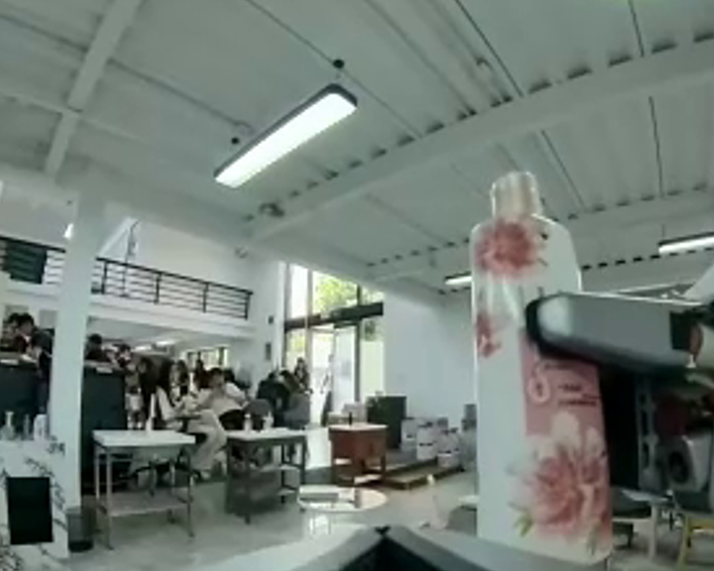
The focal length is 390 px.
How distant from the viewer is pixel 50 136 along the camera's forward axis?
2.438 meters

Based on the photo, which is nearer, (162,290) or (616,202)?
(616,202)

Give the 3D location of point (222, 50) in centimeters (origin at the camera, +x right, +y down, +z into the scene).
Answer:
(-70.6, -126.2, 192.5)

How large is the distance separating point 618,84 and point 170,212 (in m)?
3.419

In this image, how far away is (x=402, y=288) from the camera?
5387 mm

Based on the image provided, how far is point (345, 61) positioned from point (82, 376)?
2941mm

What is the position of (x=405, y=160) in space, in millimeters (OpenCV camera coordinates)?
(331, -876, 2703)

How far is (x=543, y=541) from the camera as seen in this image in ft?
0.443

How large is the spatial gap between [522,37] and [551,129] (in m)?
0.822

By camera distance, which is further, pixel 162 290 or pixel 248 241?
pixel 162 290

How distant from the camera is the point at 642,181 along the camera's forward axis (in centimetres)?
285.0

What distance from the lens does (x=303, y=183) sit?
3329 millimetres

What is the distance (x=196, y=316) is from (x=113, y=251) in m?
2.910

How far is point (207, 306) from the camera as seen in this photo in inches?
243.01

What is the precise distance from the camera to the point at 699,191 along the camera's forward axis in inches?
110.89

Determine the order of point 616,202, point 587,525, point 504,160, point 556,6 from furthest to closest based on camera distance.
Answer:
point 616,202 > point 504,160 > point 556,6 > point 587,525

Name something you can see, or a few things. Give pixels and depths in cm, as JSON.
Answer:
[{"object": "bottle", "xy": [530, 381], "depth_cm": 16.4}]

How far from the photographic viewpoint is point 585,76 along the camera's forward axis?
1.914 metres
